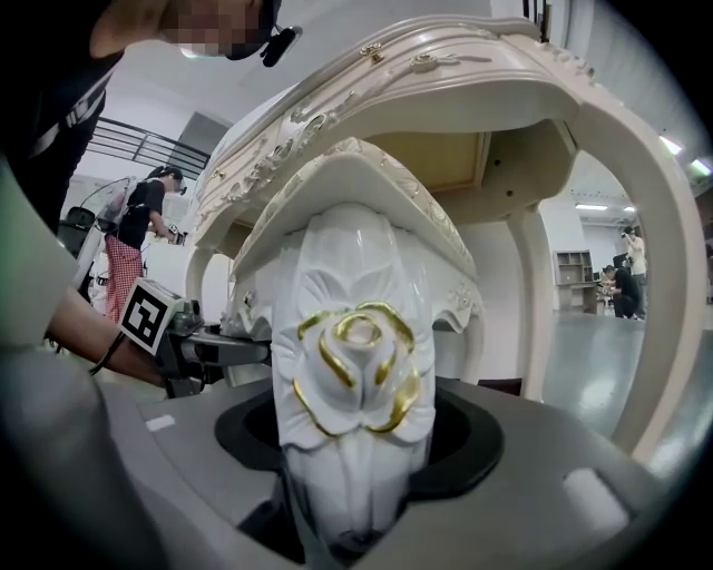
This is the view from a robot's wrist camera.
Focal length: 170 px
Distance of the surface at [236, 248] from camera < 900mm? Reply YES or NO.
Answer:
YES
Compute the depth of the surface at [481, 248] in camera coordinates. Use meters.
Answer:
Roughly 0.380m from the viewpoint.
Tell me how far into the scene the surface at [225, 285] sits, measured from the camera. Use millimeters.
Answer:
Its depth is about 1101mm.
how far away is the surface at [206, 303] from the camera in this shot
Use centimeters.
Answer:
About 97.4cm from the camera.
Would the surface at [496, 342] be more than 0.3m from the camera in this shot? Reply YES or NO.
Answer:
YES
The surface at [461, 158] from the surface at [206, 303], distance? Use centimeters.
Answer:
Just about 152.3cm.
